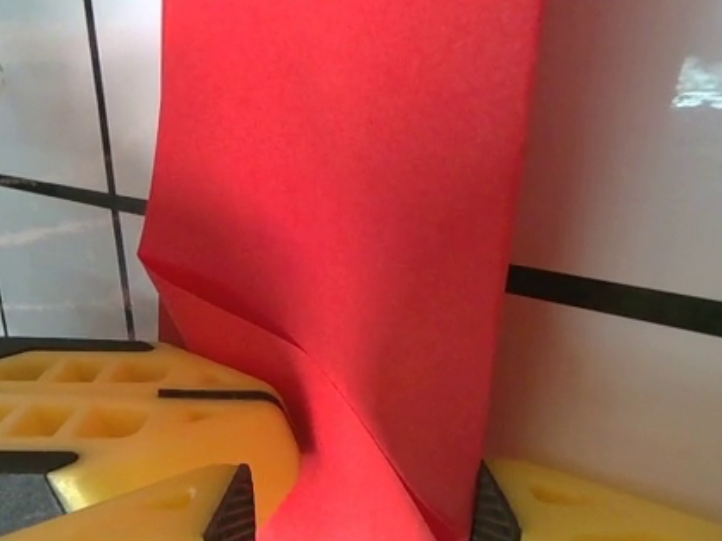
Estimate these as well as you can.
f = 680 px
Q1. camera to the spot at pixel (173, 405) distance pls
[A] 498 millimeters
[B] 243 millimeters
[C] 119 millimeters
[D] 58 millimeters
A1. [C] 119 millimeters

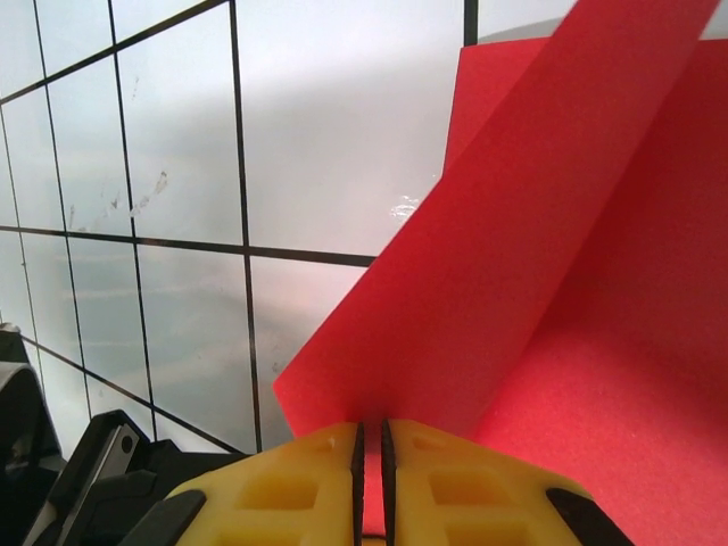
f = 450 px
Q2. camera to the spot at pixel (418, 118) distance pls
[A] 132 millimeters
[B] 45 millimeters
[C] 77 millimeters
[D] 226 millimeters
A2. [A] 132 millimeters

